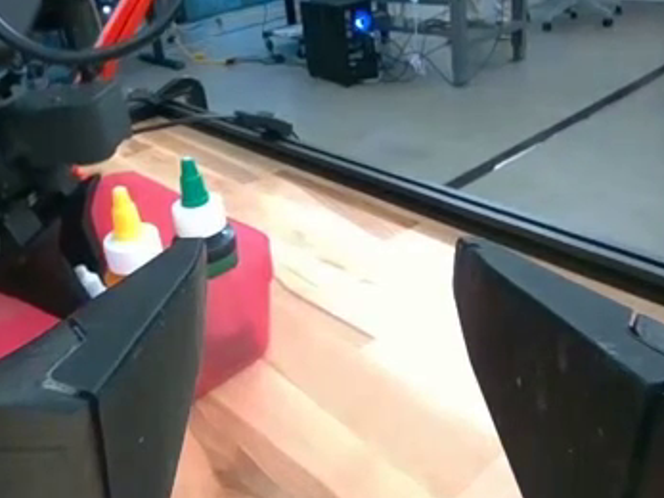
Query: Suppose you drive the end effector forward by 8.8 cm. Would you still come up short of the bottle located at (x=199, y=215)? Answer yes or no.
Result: yes
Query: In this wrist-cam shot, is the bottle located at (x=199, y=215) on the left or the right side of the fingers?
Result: left
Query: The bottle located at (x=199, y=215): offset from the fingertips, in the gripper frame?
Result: 5.4 cm left / 7.7 cm down / 19.4 cm forward
